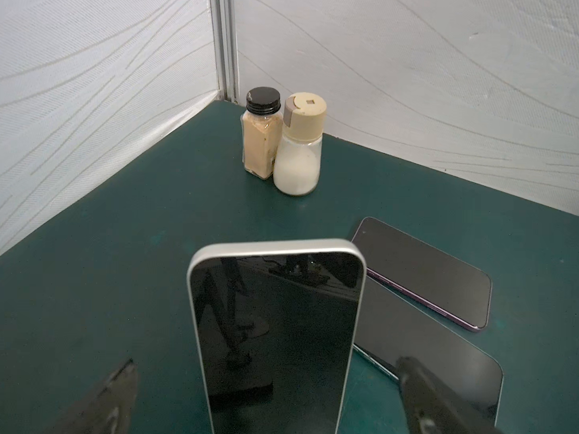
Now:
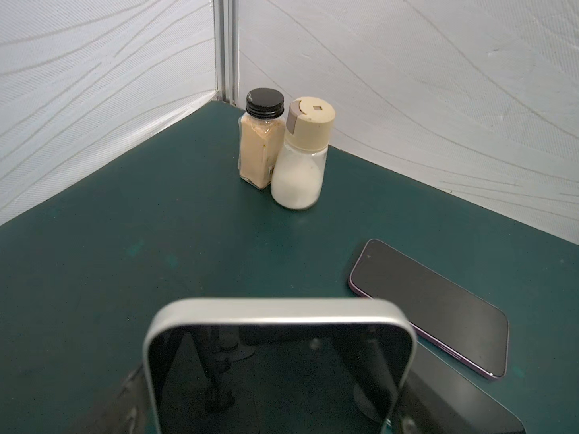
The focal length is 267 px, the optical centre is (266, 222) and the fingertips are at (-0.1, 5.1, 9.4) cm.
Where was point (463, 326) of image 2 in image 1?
[449, 288]
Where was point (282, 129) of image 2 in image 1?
[280, 123]
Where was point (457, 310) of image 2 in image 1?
[445, 274]
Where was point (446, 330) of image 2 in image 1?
[434, 292]
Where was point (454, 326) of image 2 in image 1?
[442, 288]
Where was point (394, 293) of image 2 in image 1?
[387, 263]
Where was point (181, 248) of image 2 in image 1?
[196, 235]
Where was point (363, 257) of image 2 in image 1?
[359, 233]
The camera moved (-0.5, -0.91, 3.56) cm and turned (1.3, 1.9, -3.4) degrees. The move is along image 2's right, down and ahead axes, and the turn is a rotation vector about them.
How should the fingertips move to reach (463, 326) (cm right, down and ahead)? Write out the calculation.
Same point in image 1: (449, 288)
Lens distortion: small
Corrected for the turn = (449, 288) rotated by (-1.3, -1.9, 3.4) degrees = (433, 303)
Parallax in x = 433 − 463 = -30 px
Pixels from centre = 433 − 266 = 167 px
Depth = (focal length × move right − pixels from centre × move ahead) ÷ parallax = (267 × (-0.5) − 167 × 3.56) ÷ (-30) = (-133.5 − 594.52) ÷ (-30) = -728.02 ÷ (-30) = 24.3 cm
Right of the camera ≈ 18.0 cm
Down from the camera ≈ 8.9 cm
From the fingertips = (right, down, depth) − fingertips = (18.0, 8.9, 24.3) − (-0.1, 5.1, 9.4) = (18.1, 3.8, 14.9) cm
Between the fingers? no
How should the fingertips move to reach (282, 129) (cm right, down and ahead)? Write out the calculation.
Same point in image 1: (280, 123)
Lens distortion: small
Corrected for the turn = (280, 123) rotated by (-1.3, -1.9, 3.4) degrees = (277, 131)
Parallax in x = 277 − 282 = -5 px, too small to triangulate
Depth ≈ 30.1 cm
Right of the camera ≈ 1.8 cm
Down from the camera ≈ -9.8 cm
From the fingertips = (right, down, depth) − fingertips = (1.8, -9.8, 30.1) − (-0.1, 5.1, 9.4) = (1.9, -14.9, 20.7) cm
Between the fingers? no
